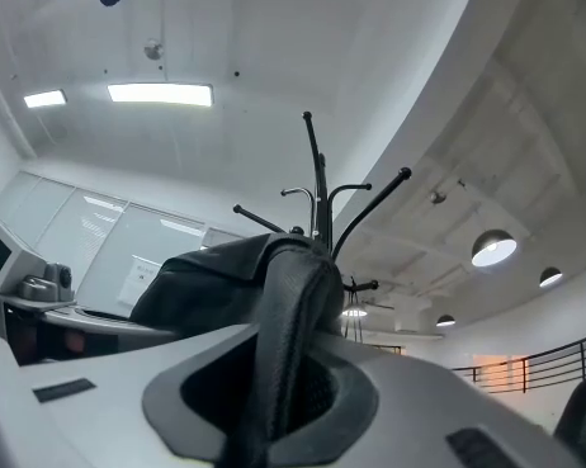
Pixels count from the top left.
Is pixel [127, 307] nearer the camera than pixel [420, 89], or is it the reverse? pixel [420, 89]
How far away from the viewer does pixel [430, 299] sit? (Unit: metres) approx. 4.34 m
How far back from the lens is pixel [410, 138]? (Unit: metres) approx. 0.82 m
